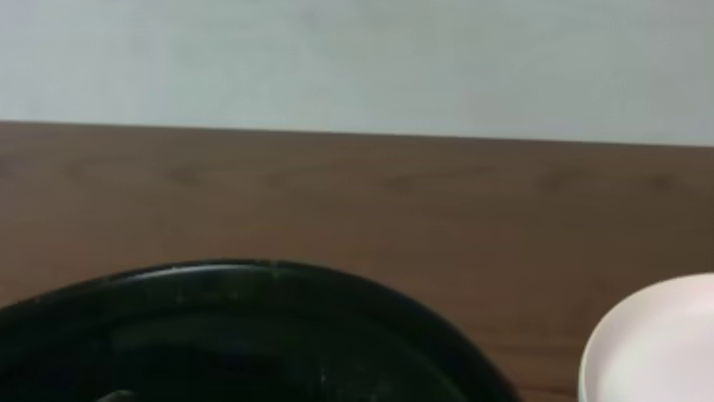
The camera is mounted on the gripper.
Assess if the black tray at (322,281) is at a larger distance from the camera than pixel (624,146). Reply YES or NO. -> NO
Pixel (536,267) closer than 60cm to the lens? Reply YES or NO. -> YES
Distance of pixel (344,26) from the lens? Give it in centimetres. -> Its depth is about 60.4cm.
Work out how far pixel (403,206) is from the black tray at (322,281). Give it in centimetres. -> Around 13.6cm.
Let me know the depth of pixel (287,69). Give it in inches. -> Approximately 25.2in.
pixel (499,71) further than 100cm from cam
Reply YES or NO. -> NO
